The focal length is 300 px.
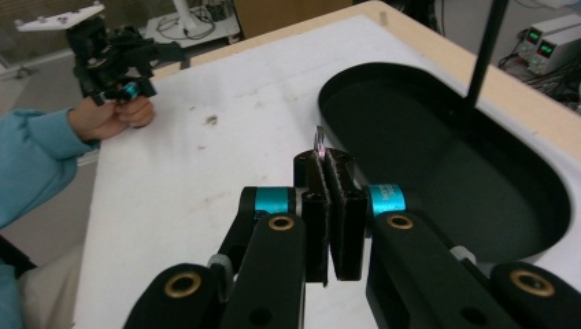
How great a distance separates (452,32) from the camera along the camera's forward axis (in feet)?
5.518

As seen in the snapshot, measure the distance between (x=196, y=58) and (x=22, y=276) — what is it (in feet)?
1.591

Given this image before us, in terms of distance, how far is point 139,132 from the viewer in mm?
442

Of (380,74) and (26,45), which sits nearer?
(380,74)

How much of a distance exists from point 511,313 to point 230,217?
285 mm

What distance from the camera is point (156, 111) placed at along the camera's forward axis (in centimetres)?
47.2

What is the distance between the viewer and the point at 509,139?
0.297 meters

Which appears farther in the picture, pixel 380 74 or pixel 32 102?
pixel 32 102

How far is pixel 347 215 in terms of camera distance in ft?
0.261

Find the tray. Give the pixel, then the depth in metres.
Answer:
(425, 137), 0.343 metres

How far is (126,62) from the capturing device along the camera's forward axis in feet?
1.298

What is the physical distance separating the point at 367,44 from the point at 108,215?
1.494 ft

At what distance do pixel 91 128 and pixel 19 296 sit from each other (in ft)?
0.925

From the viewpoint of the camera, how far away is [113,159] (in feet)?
1.346

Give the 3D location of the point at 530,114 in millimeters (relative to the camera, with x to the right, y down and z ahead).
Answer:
(296, -61, 363)

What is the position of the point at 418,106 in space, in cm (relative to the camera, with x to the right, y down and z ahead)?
(16.4, -7.4, 37.9)

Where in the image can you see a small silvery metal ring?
(318, 139)

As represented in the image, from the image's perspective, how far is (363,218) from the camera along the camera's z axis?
8.0 cm

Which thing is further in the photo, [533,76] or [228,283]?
[533,76]
